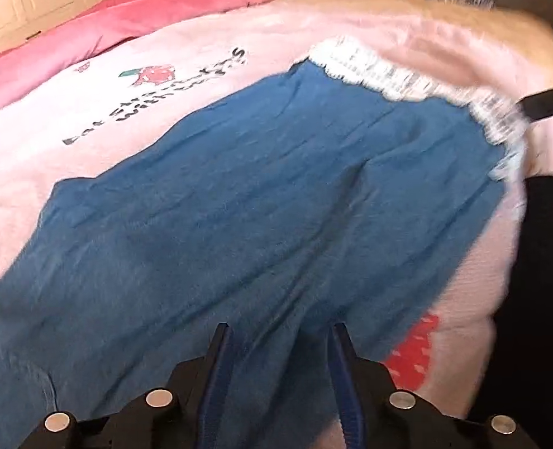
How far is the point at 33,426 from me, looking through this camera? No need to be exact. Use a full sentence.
The point at 33,426 sits 11 cm from the camera.
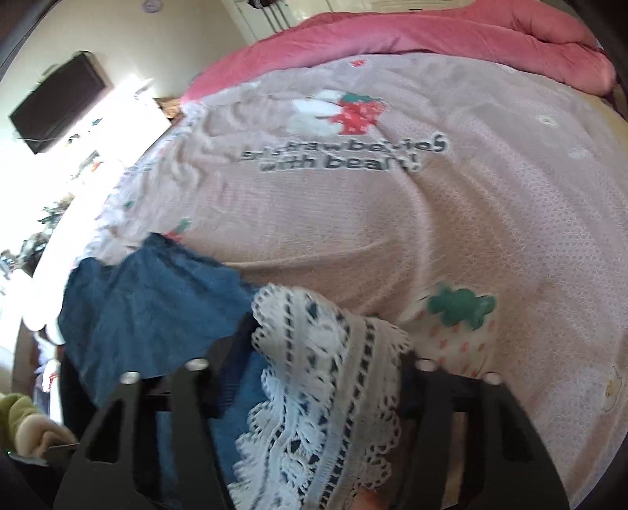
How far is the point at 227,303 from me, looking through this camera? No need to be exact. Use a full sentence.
The point at 227,303 sits 14 cm from the camera.
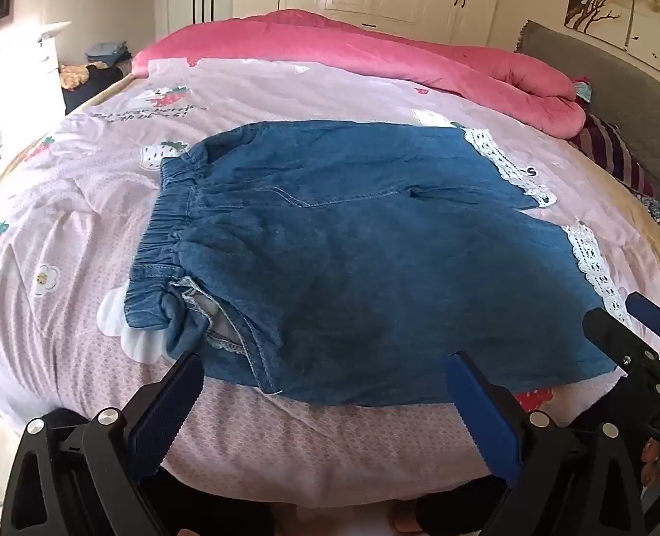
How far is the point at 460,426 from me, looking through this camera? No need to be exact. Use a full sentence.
The point at 460,426 sits 17 cm from the camera.
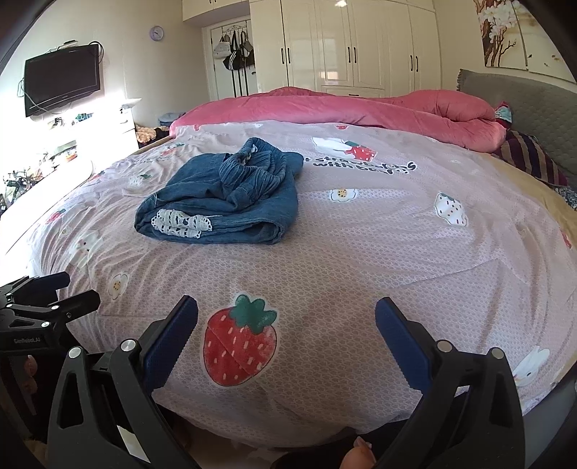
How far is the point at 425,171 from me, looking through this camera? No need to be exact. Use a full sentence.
The point at 425,171 sits 34 cm from the camera.
